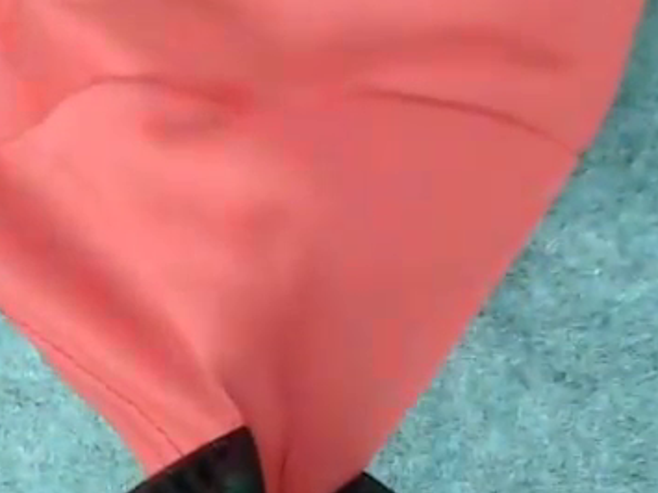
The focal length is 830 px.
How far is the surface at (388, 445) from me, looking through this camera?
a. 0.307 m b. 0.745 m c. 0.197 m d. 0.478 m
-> c.
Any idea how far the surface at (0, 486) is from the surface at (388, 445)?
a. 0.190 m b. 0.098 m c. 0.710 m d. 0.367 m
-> b.
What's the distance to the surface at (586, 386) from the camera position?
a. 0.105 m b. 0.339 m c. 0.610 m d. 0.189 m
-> d.
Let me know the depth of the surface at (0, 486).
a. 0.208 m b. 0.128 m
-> a.
